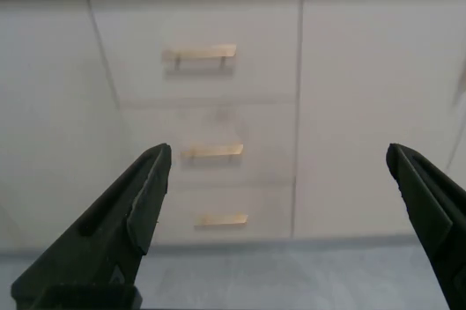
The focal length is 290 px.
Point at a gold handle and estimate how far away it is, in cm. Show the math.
Location: (206, 220)
Edges: (196, 220), (246, 219)
Size in the image = sqrt((246 - 196)^2 + (220 - 219)^2) = 50 px
True size ≈ 15.0 cm
Depth = focal length * true size / size in the image = 290 * 15.0 / 50 = 87.0 cm
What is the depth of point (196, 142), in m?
0.702
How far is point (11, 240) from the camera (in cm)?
89.9
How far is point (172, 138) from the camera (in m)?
0.692
